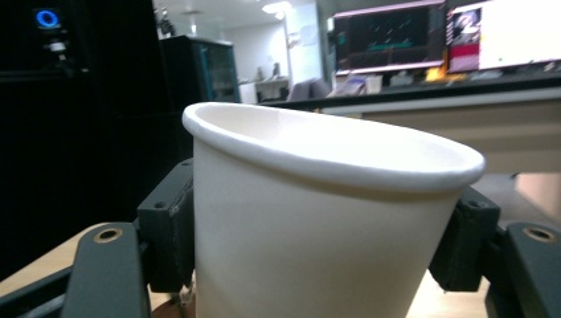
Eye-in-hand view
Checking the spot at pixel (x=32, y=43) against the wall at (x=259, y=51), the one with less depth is the spot at pixel (x=32, y=43).
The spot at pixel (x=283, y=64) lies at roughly 4.67 metres from the camera.
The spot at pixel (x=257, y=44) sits 4.64 metres from the camera.
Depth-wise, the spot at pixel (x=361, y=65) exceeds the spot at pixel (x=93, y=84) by 0.50 metres.
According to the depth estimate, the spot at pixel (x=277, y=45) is 4.60 metres from the camera.
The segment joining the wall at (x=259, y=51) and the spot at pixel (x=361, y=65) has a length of 3.31 metres.
